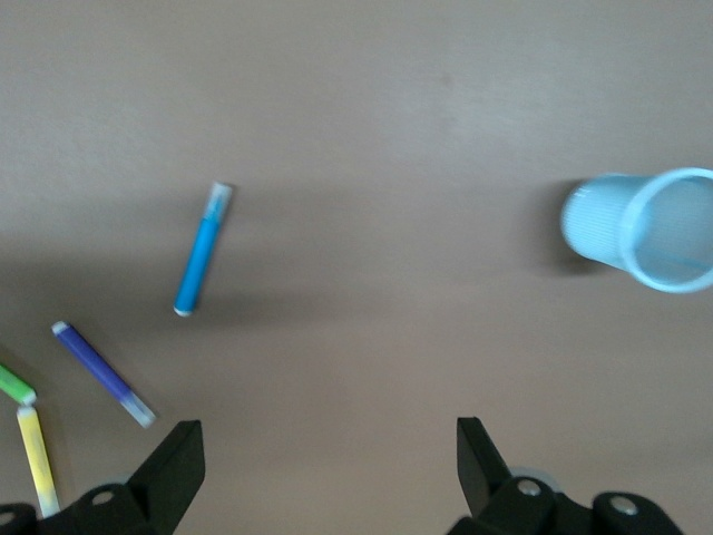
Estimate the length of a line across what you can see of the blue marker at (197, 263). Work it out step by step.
Real size ≈ 13.3 cm
Edge pixels: (181, 315), (223, 184)
Apparent size = √((223 - 181)² + (315 - 184)²) = 138 px
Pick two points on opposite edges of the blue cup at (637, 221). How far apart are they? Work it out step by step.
Real size ≈ 8.0 cm
Edge pixels: (637, 176), (637, 279)
Apparent size = 279 - 176 = 103 px
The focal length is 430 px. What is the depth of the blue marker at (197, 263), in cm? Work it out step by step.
Distance from the camera = focal length · real size / apparent size = 430 · 13.3 / 138 = 41.4 cm
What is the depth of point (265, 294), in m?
0.42
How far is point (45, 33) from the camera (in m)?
0.36
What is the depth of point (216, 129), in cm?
38.2
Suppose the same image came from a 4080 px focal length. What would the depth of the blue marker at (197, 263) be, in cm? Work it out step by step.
Distance from the camera = focal length · real size / apparent size = 4080 · 13.3 / 138 = 393.2 cm
